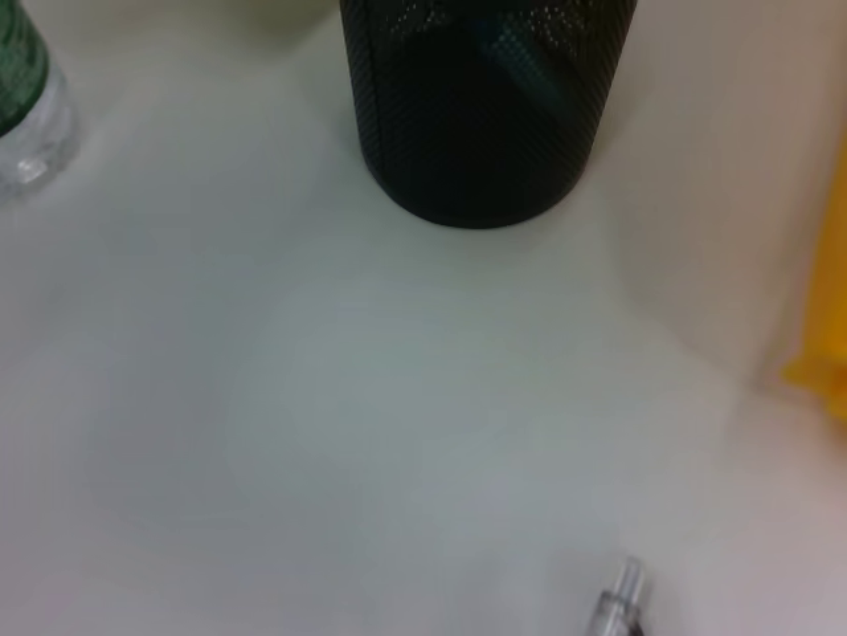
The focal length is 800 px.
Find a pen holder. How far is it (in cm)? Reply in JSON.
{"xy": [481, 96], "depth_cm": 20.2}
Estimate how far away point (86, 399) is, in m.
0.237
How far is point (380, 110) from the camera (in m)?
0.226
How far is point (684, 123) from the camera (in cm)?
27.6
